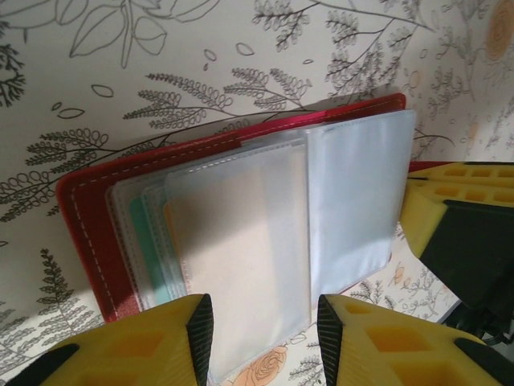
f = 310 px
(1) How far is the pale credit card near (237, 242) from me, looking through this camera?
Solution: Approx. 11.4 centimeters.
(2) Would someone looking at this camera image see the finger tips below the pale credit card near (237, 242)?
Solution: Yes.
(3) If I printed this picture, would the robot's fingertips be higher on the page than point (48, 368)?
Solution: Yes.
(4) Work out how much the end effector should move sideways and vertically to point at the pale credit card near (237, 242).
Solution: Left by 1.0 centimeters / up by 0.6 centimeters.
